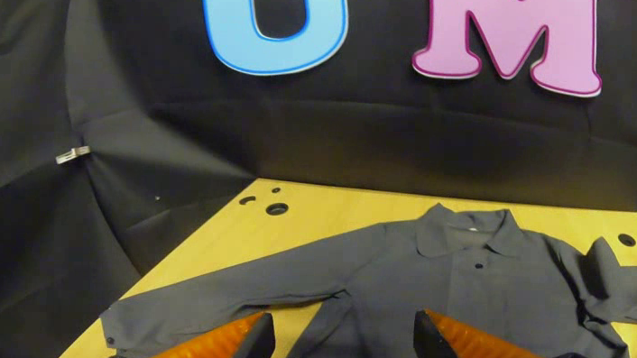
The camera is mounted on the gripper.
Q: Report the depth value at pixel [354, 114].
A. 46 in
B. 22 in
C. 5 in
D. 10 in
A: B
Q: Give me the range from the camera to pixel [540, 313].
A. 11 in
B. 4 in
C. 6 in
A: A
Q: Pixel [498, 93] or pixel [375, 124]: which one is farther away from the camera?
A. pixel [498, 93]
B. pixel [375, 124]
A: B
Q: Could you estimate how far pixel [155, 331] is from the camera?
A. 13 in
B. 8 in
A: A
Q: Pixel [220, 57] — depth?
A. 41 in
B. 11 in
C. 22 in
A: C
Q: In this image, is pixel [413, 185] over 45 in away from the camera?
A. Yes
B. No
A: B
